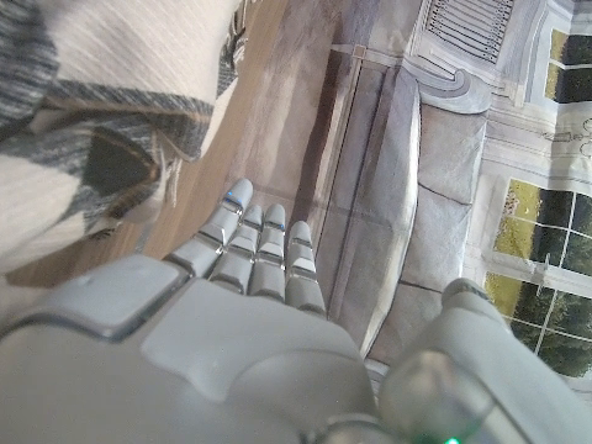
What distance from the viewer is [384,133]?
1.834 ft

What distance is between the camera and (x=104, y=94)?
118mm

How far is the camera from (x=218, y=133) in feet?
1.370

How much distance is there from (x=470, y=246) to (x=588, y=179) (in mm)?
266

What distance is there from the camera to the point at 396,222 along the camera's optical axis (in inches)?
21.41

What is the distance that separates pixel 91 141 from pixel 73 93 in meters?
0.021

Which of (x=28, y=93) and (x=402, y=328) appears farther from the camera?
(x=402, y=328)

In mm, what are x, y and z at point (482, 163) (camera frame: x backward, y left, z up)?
(-611, -404, 116)

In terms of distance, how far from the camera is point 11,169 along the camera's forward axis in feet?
0.267

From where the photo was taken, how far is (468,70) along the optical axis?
61.9cm

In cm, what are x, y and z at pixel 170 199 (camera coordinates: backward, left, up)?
(-29.6, 13.7, 2.2)

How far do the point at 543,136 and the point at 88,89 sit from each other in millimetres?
816

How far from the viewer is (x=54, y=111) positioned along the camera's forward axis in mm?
118

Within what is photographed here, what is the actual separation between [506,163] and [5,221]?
30.14 inches

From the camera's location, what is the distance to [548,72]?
643 millimetres

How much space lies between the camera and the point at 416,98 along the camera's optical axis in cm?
58.5

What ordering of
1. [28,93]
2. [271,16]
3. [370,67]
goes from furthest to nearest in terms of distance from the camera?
[370,67] > [271,16] > [28,93]

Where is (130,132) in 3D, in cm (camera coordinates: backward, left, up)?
(-13.6, 8.3, 4.1)

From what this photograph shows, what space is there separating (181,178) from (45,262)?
0.180 metres

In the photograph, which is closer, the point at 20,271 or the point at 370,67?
the point at 20,271

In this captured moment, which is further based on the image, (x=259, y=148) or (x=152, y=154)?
(x=259, y=148)

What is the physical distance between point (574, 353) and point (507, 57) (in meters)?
0.597

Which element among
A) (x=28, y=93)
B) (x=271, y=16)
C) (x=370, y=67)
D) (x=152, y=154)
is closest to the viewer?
(x=28, y=93)
